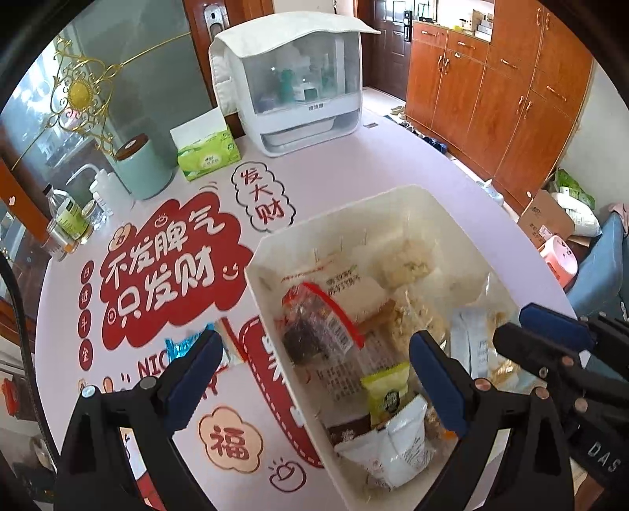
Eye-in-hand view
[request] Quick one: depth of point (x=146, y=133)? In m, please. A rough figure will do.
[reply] 0.42 m.
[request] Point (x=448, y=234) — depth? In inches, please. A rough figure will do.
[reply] 10 in.
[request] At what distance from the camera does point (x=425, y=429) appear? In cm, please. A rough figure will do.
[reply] 18 cm.
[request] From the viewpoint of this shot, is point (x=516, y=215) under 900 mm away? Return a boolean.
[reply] False
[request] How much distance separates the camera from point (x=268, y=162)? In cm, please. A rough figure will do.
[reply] 46 cm.
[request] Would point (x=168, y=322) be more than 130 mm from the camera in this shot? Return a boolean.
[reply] True
